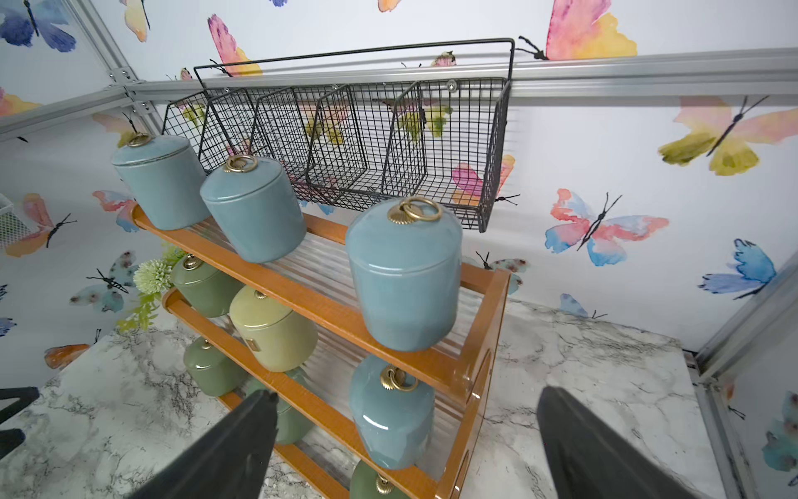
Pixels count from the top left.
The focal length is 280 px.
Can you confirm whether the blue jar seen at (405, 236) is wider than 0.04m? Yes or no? Yes.
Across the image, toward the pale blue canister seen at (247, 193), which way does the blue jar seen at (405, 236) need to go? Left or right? Left.
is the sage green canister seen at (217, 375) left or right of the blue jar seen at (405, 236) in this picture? Left.
